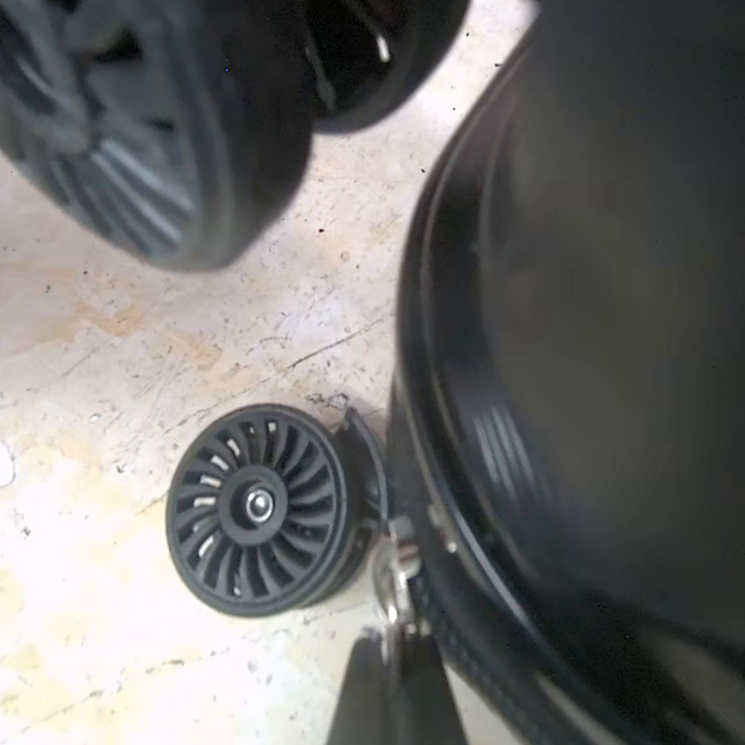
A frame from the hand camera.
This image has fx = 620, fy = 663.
(1) Confirm or deny: the spoked wheel near (263, 540) is wider than 3 inches. Answer yes or no.
Solution: no
(2) How far off is the spoked wheel near (263, 540) from whoever took this picture?
Solution: 6.3 inches
